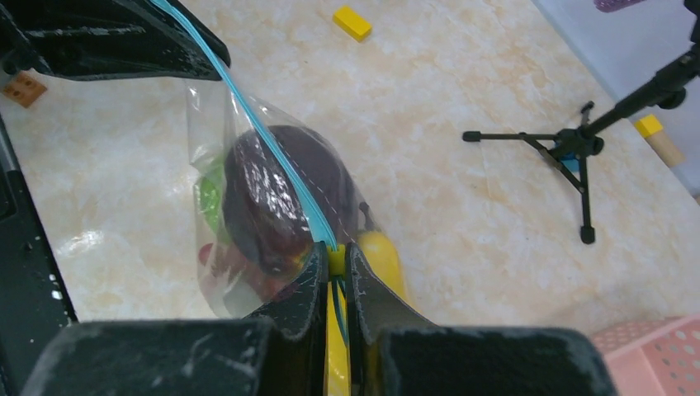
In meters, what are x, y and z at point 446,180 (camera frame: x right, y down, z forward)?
(0.116, -0.025, 0.433)

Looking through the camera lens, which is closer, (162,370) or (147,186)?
(162,370)

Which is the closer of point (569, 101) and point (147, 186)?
point (147, 186)

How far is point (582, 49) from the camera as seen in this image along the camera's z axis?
20.99 inches

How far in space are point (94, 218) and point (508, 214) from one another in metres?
0.47

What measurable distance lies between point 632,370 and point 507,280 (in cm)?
16.5

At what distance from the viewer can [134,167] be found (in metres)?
0.39

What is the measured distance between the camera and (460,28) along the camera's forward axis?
50.8cm

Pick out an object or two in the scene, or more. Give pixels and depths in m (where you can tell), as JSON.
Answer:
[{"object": "zipper", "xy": [272, 148]}, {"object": "yellow fruit", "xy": [380, 253]}, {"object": "small yellow slider", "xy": [336, 261], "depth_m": 0.122}]

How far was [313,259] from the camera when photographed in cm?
12.0

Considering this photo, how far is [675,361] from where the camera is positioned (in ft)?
1.20

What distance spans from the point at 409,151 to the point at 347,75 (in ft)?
0.42

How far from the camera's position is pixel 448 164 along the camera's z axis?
1.445ft

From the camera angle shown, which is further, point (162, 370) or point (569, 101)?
point (569, 101)

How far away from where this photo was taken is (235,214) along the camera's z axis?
0.580 ft

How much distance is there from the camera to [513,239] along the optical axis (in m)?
0.42

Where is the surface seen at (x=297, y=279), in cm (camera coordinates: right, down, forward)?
(-1.5, 2.2, 10.1)

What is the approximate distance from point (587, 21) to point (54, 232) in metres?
0.74
